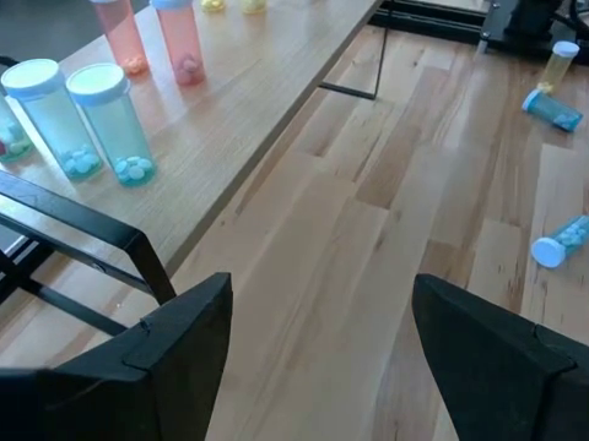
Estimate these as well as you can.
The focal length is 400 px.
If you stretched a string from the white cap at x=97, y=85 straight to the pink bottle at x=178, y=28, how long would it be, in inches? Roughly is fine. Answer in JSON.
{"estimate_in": 3}
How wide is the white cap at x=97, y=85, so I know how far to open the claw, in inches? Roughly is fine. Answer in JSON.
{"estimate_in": 1}
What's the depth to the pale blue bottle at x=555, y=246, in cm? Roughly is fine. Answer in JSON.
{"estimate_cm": 34}
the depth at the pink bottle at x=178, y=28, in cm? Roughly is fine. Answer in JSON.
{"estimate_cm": 25}
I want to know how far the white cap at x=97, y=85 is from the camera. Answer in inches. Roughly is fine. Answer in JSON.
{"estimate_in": 8}
